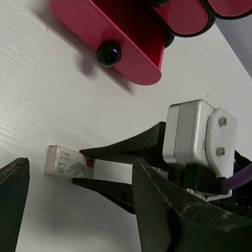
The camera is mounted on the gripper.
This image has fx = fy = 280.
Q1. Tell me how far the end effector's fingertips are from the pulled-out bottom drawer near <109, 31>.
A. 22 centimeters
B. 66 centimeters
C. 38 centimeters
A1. A

